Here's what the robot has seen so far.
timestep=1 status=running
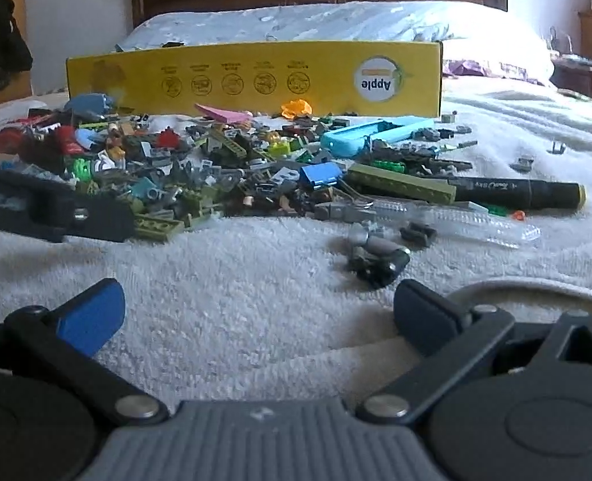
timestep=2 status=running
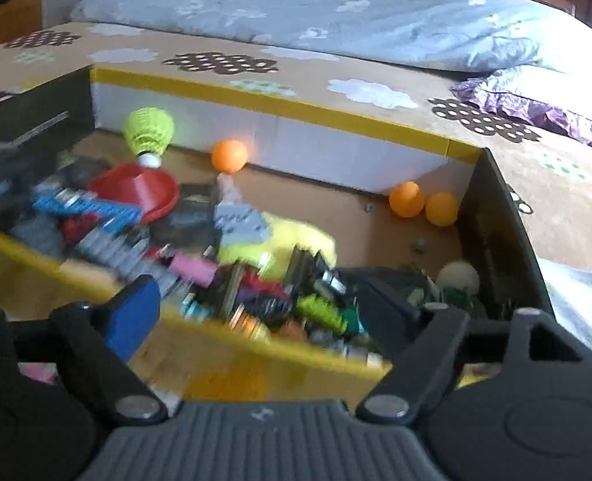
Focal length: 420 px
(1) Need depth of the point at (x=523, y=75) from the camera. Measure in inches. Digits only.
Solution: 36.0
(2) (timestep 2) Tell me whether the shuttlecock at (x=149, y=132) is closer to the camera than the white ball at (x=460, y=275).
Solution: no
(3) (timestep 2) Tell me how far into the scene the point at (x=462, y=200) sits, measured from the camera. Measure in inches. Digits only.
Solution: 18.5
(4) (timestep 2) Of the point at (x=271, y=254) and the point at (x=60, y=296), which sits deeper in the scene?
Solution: point at (x=271, y=254)
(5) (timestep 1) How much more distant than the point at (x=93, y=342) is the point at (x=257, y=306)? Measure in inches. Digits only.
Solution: 2.1
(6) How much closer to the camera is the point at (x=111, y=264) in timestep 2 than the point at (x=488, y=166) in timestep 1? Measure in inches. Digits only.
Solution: 2.5
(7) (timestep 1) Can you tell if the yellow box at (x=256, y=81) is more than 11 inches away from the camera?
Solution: yes
